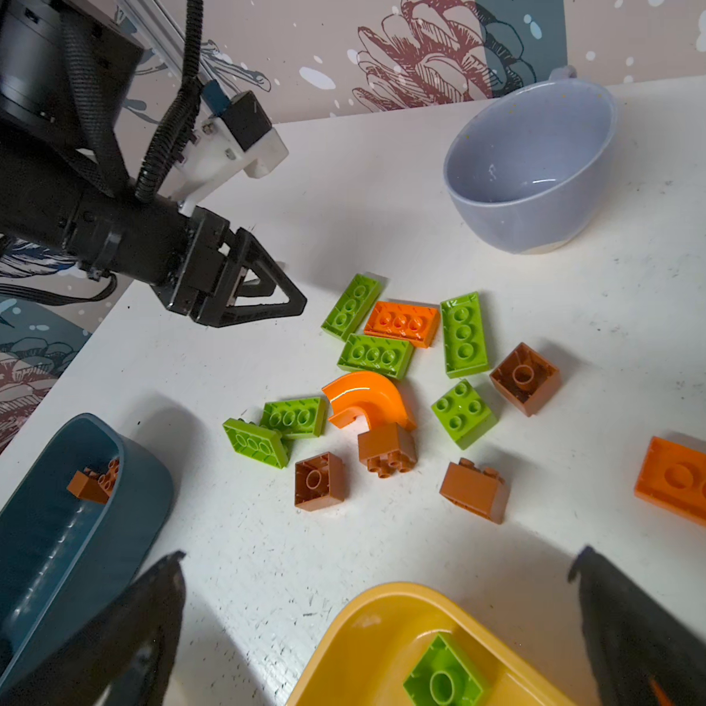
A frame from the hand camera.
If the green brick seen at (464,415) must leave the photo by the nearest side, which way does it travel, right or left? Right.
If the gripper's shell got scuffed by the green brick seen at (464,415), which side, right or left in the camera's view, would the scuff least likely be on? Left.
